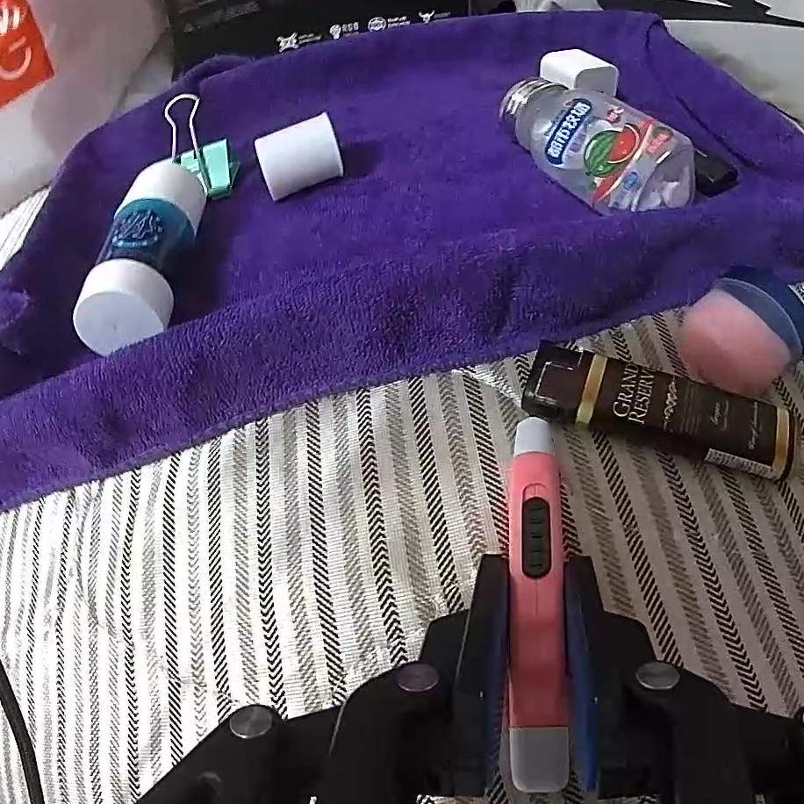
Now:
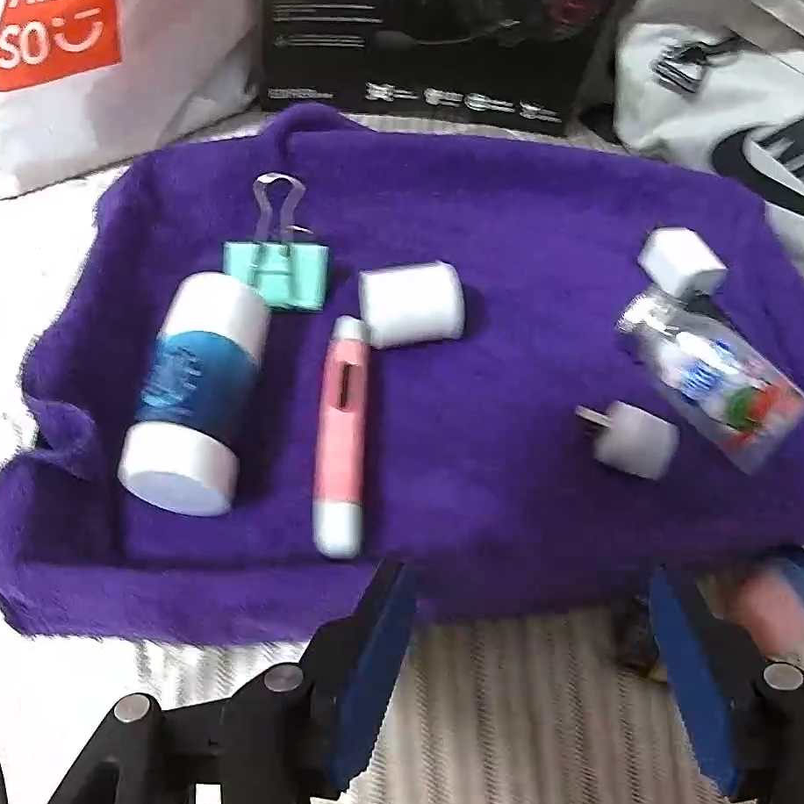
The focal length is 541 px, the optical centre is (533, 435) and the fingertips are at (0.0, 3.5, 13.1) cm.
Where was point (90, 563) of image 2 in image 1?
[22, 390]
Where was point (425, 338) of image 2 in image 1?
[317, 180]
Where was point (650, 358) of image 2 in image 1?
[526, 137]
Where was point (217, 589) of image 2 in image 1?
[138, 362]
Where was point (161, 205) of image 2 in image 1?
[101, 161]
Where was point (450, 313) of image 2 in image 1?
[333, 151]
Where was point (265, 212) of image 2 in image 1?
[175, 128]
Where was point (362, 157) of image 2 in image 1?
[260, 76]
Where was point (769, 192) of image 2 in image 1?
[663, 9]
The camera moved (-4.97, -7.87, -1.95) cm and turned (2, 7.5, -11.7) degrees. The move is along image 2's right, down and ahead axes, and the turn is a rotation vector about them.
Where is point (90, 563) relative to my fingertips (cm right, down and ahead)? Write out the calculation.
Match in image 1: (22, 390)
Lens distortion: too large to triangulate
Estimated depth ≈ 12.0 cm
Right of the camera ≈ -13.5 cm
Down from the camera ≈ 3.9 cm
Offset = (right, down, depth) - fingertips = (-13.5, 3.9, 12.0) - (0.0, 3.5, 13.1) = (-13.5, 0.4, -1.1) cm
Would the fingertips close on that exact spot? no
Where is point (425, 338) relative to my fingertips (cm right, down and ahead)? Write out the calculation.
Match in image 1: (317, 180)
Lens distortion: too large to triangulate
Estimated depth ≈ 19.5 cm
Right of the camera = (x - centre x) * depth / focal length = (425 - 533) * 19.5 / 541 = -3.9 cm
Down from the camera = (y - centre y) * depth / focal length = (338 - 435) * 19.5 / 541 = -3.5 cm
Offset = (right, down, depth) - fingertips = (-3.9, -3.5, 19.5) - (0.0, 3.5, 13.1) = (-3.9, -7.0, 6.4) cm
Would the fingertips close on that exact spot? no
